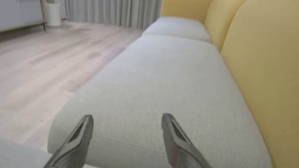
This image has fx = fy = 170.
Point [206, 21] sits 2064 millimetres from the camera.
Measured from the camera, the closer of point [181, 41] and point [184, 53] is point [184, 53].
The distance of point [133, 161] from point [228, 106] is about 331 millimetres.
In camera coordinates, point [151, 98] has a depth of 486 millimetres.
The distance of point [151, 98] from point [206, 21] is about 1839 millimetres.
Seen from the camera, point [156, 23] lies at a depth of 1786 millimetres.
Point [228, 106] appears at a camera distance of 531 millimetres.
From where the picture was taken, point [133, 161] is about 362 millimetres away.
